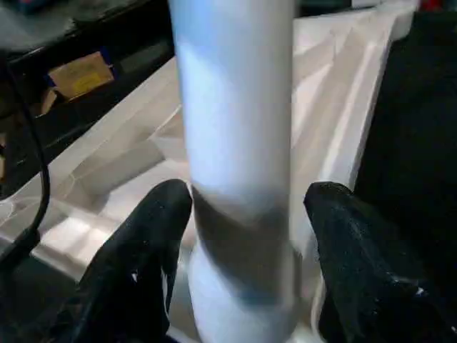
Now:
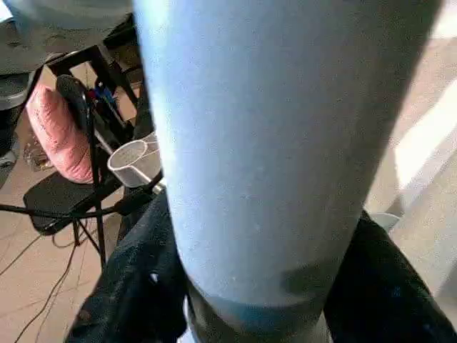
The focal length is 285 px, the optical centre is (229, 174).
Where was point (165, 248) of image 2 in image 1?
on the gripper
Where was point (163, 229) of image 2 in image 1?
on the gripper
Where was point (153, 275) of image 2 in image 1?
on the gripper
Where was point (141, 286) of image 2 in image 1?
on the gripper
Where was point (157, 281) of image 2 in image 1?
on the gripper
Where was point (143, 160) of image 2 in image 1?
[12, 222]
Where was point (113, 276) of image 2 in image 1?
on the gripper
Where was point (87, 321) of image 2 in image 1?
on the gripper
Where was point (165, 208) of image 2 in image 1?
on the gripper
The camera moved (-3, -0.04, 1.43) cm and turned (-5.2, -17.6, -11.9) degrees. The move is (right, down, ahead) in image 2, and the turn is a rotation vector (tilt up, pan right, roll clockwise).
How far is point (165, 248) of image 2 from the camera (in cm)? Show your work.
Same point in image 1: it moves with the camera, so can't triangulate
Estimated depth ~ 7.0 cm
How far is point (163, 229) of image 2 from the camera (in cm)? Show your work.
Same point in image 1: it moves with the camera, so can't triangulate
Estimated depth ~ 7.5 cm
